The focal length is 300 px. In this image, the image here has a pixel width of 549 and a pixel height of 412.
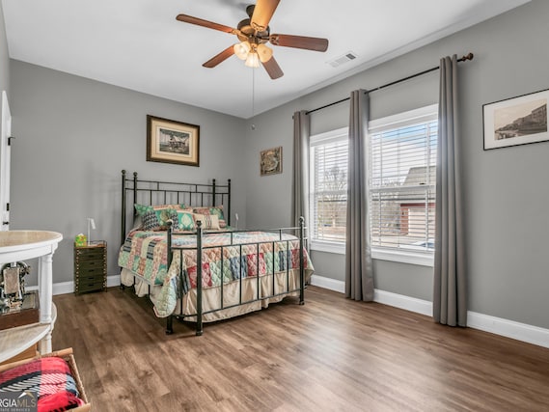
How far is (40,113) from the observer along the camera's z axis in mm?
3657

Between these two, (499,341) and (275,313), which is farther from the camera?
(275,313)

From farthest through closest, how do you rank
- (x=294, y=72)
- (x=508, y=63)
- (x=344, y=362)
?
(x=294, y=72)
(x=508, y=63)
(x=344, y=362)

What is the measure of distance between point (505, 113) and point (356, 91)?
1525 mm

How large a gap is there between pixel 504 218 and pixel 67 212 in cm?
469

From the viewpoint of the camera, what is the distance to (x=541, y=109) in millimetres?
2250

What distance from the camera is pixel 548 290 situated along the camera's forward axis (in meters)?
2.22

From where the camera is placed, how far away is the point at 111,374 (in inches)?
76.1

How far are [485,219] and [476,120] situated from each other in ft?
2.90

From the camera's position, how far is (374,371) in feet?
6.31

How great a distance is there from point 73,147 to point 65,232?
3.49 ft

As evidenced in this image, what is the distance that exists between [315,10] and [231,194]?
11.0ft

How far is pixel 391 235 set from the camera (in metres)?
3.31

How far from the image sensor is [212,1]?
244 centimetres

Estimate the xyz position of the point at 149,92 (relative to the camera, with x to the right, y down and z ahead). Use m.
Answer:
(-1.79, -1.63, 4.37)

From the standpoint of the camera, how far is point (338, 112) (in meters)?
3.88

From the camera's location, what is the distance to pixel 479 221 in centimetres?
259

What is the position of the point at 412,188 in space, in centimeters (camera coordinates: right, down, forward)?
(146, -18, 313)

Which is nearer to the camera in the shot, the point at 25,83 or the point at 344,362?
the point at 344,362

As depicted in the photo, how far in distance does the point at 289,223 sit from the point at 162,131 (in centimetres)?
234

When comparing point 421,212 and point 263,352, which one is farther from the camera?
point 421,212

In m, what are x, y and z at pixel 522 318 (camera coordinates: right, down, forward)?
(1.98, 0.90, 2.34)

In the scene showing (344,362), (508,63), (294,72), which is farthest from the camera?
(294,72)
